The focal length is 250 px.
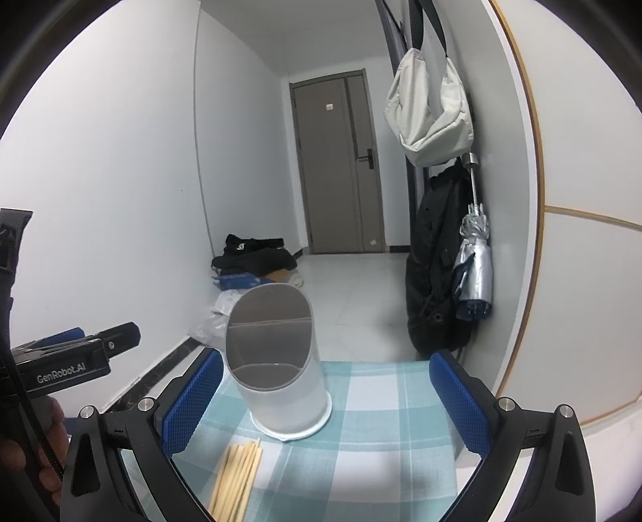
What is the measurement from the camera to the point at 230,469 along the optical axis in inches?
8.49

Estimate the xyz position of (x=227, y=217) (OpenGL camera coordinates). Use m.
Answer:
(-0.673, 0.410, -1.525)

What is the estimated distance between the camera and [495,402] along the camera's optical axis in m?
0.06

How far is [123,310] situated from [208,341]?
0.49 metres

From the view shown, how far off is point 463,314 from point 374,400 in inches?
9.97

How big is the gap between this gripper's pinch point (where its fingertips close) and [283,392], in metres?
0.14

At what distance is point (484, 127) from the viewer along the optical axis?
33.5 cm

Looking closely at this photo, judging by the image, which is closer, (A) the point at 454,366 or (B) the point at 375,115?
(A) the point at 454,366

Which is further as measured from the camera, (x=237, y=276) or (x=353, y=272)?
(x=353, y=272)

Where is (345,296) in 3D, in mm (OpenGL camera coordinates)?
(117, -121, -1659)

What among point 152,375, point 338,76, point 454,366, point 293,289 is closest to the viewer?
point 454,366

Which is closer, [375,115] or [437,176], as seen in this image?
[437,176]

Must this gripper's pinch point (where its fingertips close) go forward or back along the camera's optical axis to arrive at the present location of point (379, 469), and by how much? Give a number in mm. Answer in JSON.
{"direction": "forward", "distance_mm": 83}

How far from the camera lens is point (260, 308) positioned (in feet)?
1.01

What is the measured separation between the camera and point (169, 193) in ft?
3.37

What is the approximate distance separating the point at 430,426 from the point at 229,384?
323 millimetres

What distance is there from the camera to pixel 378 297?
5.209 feet

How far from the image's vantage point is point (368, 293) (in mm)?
1664

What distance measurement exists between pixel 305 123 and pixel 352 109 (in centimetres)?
52.0

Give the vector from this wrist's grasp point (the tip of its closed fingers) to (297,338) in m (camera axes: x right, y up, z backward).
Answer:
(-0.037, -0.033, -0.151)

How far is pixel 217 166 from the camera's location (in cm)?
137.7

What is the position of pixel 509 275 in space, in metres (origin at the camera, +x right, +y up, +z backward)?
(0.303, 0.005, -0.332)

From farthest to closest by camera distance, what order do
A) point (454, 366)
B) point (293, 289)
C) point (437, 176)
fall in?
point (437, 176) → point (293, 289) → point (454, 366)

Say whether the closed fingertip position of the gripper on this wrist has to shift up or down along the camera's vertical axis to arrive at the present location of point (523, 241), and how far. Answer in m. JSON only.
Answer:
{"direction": "up", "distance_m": 0.091}

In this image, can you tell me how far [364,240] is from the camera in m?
2.60

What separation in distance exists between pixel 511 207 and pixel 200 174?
1.49 metres

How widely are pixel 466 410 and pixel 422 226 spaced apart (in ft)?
1.49
